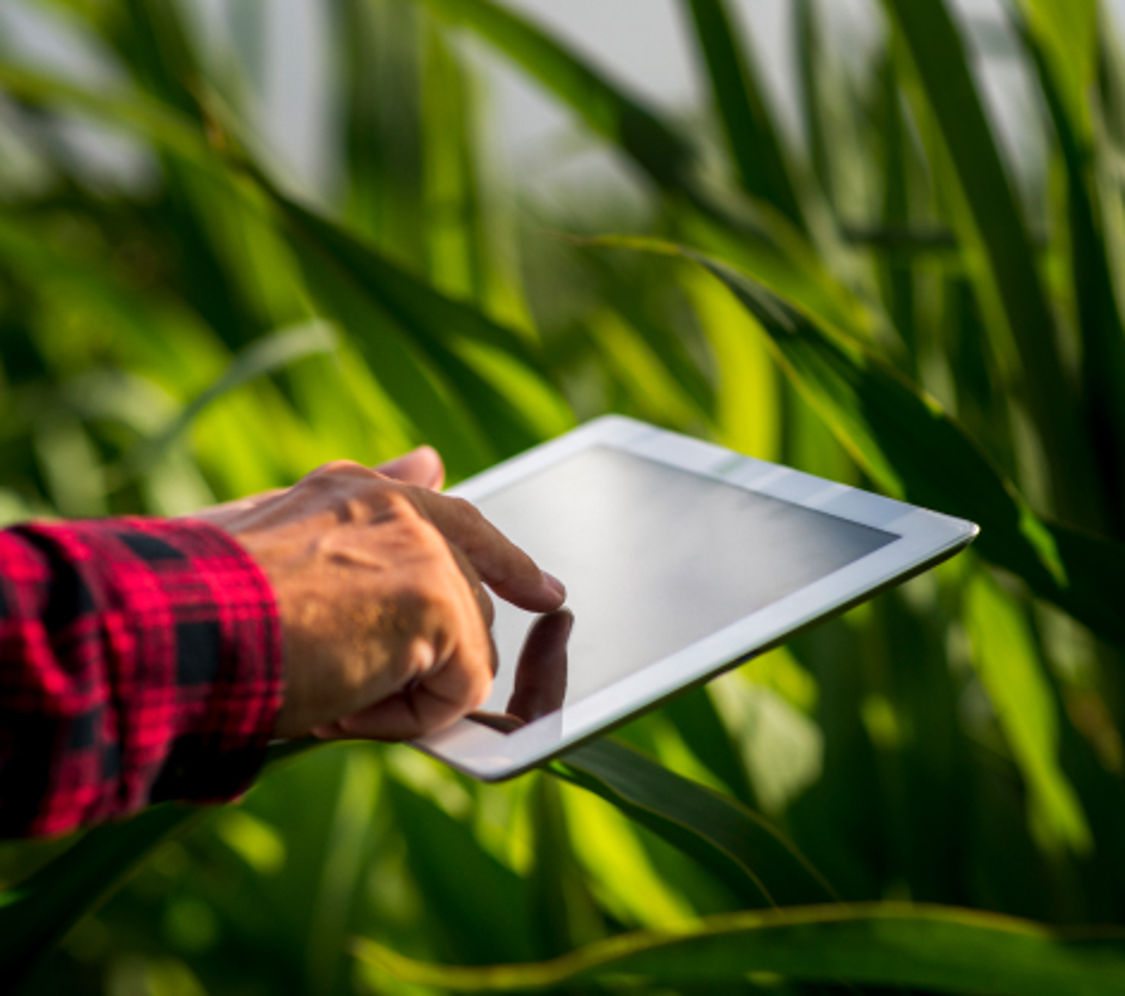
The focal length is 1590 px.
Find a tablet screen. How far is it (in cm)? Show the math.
Location: (645, 568)
Edges: (496, 611), (894, 535)
Size in the image = sqrt((894 - 496)**2 + (611 - 535)**2) = 405 px
Actual size ~ 16.3 cm
Depth = focal length * actual size / size in the image = 1590 * 16.3 / 405 = 64.0 cm
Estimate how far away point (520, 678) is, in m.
0.60
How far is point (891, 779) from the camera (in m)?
0.84
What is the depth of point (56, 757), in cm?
50.8
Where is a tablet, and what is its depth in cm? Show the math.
Location: (664, 580)
Edges: (415, 743), (970, 523)
Size in the image = sqrt((970 - 415)**2 + (743 - 523)**2) = 597 px
Actual size ~ 23.5 cm
Depth = focal length * actual size / size in the image = 1590 * 23.5 / 597 = 62.6 cm
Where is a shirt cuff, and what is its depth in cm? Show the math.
Location: (173, 659)
Edges: (151, 520), (197, 800)
Size in the image = sqrt((197 - 151)**2 + (800 - 520)**2) = 284 px
Actual size ~ 9.5 cm
Depth = focal length * actual size / size in the image = 1590 * 9.5 / 284 = 53.2 cm
